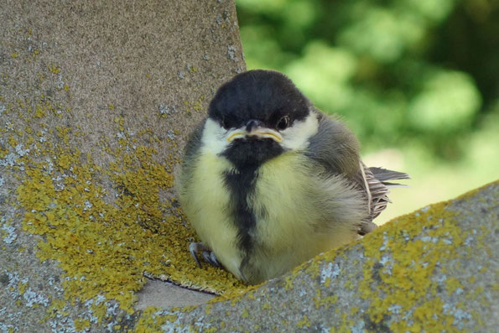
Width of the bird please. In cm, please. Roughly is fine.
about 5 centimeters

